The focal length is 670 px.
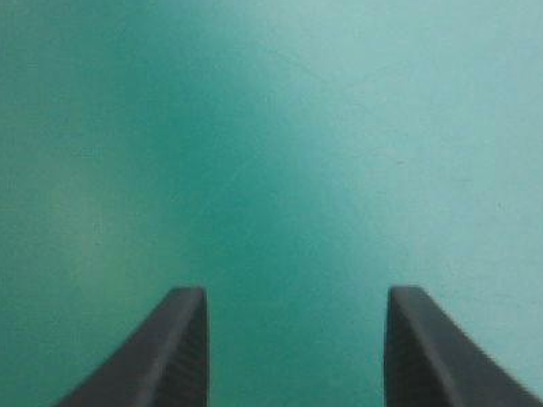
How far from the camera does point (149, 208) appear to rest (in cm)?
49.5

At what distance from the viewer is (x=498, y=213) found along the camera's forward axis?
42.3 centimetres

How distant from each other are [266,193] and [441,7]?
187 millimetres

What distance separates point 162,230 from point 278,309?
105 mm

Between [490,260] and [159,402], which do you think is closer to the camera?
[159,402]

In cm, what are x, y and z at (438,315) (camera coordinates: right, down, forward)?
(2.6, 1.7, 10.5)

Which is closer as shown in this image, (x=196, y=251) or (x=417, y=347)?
(x=417, y=347)

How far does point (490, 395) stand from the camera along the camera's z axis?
0.270 ft

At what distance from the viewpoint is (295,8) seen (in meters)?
0.514

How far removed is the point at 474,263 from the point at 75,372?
27.4 centimetres

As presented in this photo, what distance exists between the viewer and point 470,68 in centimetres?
45.8

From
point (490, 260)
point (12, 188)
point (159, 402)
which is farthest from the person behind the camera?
point (12, 188)

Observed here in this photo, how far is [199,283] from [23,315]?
0.134 metres

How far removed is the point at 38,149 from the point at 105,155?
6.1cm

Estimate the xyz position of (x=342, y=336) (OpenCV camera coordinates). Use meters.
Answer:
(0.044, 0.083, 0.427)

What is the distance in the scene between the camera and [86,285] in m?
0.490

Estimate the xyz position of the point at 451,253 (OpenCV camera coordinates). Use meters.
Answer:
(0.113, 0.032, 0.423)

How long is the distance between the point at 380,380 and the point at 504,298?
8.9 centimetres

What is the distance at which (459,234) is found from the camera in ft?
1.396

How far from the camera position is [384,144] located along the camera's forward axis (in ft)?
1.503

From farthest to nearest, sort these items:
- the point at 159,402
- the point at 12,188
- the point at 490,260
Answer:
the point at 12,188 > the point at 490,260 > the point at 159,402

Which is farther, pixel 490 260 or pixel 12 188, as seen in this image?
pixel 12 188

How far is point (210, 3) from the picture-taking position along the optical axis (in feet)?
1.770
